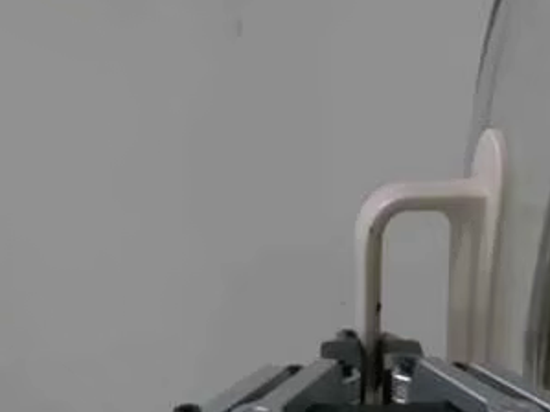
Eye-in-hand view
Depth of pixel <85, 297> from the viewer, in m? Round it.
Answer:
about 0.59 m
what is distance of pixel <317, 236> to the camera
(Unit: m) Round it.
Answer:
about 0.55 m
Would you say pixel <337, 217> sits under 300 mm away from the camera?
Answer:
no
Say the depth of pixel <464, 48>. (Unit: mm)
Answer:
about 522 mm
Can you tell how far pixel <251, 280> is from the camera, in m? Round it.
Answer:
about 0.57 m
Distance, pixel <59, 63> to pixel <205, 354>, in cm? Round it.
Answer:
about 30 cm
